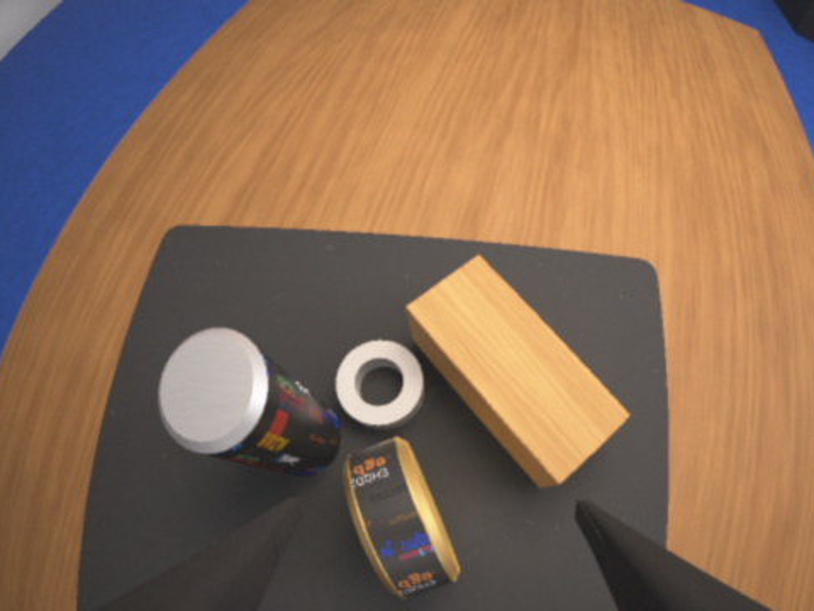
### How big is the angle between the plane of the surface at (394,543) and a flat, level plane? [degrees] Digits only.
14

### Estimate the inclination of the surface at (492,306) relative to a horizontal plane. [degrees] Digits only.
0

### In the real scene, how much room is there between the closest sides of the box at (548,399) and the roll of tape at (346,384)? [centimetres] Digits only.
1.0

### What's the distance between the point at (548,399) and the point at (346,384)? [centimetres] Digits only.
12.6

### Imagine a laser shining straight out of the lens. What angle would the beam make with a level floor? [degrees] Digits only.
65

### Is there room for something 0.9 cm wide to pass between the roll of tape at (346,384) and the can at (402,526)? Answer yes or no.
Yes

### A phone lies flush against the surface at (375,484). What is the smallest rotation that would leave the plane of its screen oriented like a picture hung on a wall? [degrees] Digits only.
63

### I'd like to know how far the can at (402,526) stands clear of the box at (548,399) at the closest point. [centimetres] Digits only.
4.6

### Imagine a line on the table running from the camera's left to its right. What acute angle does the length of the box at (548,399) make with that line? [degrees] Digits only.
53

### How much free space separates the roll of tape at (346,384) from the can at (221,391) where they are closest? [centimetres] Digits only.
0.9

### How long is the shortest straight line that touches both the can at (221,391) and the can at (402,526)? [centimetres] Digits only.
1.8

